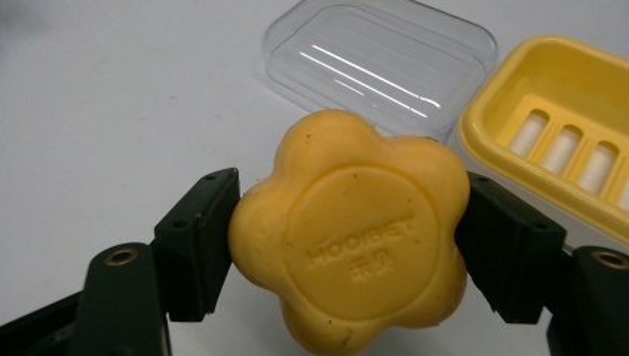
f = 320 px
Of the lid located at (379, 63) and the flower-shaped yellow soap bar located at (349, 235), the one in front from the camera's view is the flower-shaped yellow soap bar.
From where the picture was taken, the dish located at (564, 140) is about 16.8 cm away.
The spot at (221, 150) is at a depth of 18.4 cm.
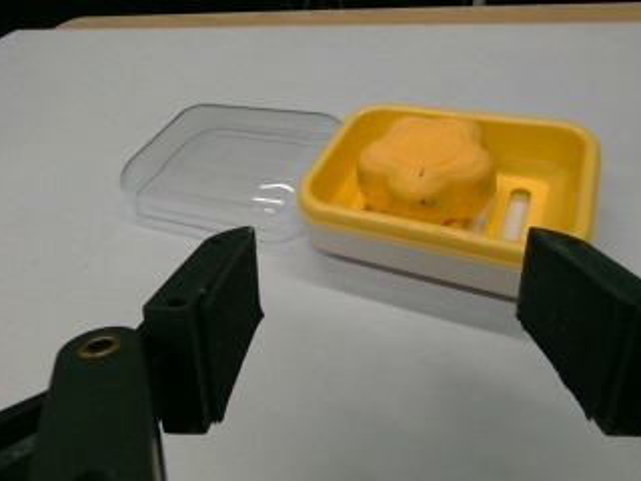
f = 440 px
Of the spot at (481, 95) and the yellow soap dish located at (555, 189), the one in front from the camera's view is the yellow soap dish located at (555, 189).
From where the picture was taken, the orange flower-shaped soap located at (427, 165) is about 18.6 cm away.
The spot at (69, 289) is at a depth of 24.6 cm.
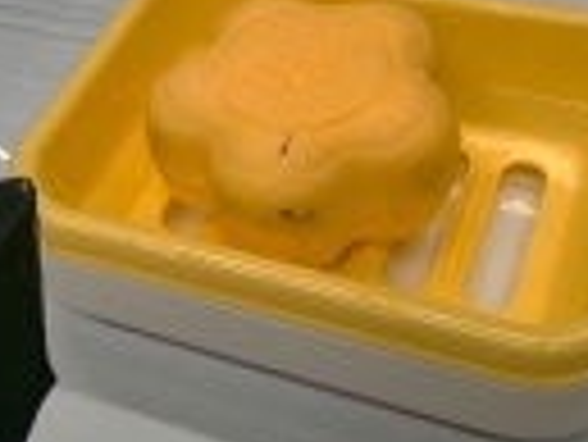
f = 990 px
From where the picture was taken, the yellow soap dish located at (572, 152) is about 22.6 cm away.
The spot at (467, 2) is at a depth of 22.2 cm.
